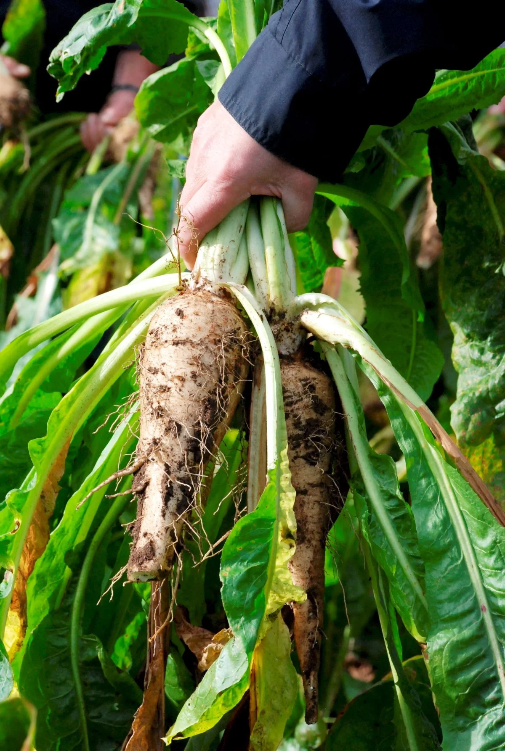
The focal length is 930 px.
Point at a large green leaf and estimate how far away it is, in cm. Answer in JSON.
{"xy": [252, 562], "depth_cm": 59.5}
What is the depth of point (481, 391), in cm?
80.3
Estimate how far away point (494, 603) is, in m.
0.606
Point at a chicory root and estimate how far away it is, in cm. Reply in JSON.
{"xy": [182, 416], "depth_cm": 67.4}
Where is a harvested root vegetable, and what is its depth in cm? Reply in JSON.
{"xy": [310, 502], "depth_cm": 68.7}
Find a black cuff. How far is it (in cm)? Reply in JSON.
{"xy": [298, 107], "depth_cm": 67.4}
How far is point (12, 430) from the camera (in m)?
0.786
